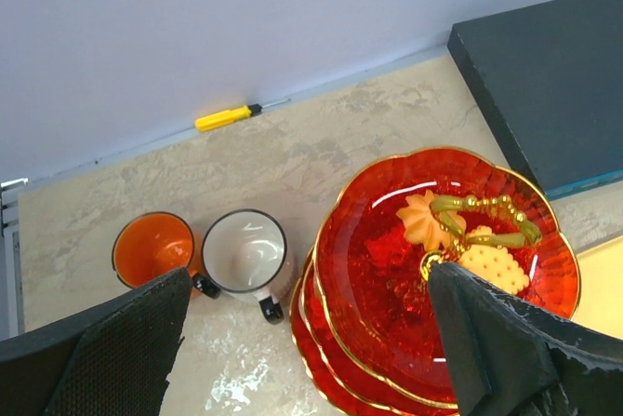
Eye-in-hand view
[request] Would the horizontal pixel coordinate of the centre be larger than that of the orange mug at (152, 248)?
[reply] yes
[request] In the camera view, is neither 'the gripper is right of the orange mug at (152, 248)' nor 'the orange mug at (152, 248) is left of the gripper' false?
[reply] yes
